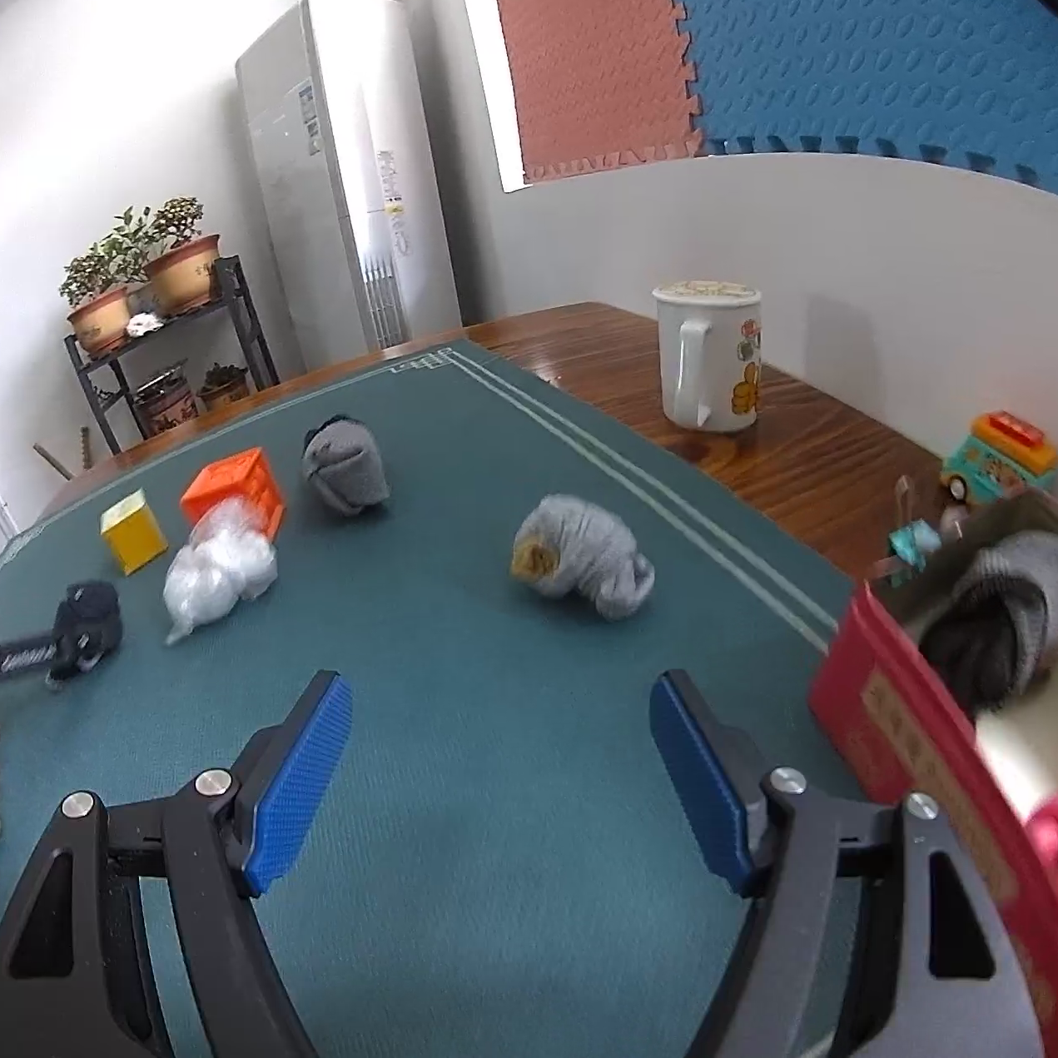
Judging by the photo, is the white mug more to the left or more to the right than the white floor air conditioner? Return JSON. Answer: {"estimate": "right"}
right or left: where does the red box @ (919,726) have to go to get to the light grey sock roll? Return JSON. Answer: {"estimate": "left"}
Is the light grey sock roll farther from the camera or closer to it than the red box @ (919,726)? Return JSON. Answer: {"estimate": "farther"}
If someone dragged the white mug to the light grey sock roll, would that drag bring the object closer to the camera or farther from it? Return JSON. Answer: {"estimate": "closer"}
